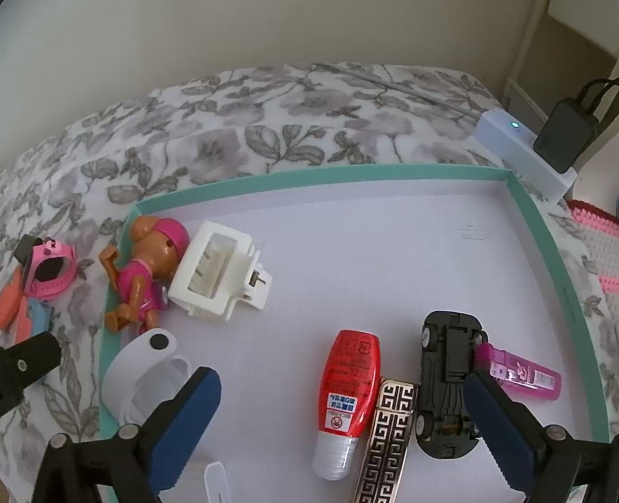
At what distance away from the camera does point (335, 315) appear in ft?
0.531

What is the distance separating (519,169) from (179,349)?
32.0 cm

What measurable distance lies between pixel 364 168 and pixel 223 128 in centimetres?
15.5

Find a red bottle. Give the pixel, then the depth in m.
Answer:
(351,391), 0.121 m

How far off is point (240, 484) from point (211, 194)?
17.7cm

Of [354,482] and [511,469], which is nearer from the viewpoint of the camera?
[511,469]

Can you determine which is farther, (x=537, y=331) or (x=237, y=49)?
(x=237, y=49)

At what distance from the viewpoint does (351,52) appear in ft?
1.197

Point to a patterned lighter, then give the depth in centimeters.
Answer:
[384, 448], 10.9 centimeters

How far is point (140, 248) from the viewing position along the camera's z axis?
0.499 feet

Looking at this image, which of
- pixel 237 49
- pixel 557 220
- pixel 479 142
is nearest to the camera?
pixel 557 220

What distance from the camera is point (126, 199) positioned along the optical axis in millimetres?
227

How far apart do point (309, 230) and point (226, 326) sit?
80mm

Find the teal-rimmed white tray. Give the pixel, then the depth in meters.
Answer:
(324,174), 0.188 meters

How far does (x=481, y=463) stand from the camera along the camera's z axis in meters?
0.109

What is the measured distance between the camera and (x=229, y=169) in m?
0.234

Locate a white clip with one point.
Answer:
(217, 274)

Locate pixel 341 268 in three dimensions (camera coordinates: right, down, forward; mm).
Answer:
(19, 10, 177)

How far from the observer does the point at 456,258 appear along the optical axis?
0.579 ft

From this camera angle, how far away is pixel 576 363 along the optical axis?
119 millimetres

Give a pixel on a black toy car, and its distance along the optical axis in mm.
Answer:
(448,377), 115 mm

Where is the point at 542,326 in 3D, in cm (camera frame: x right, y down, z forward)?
(15.6, 4.6, 14.7)

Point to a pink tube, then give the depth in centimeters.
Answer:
(522, 374), 11.0 centimeters
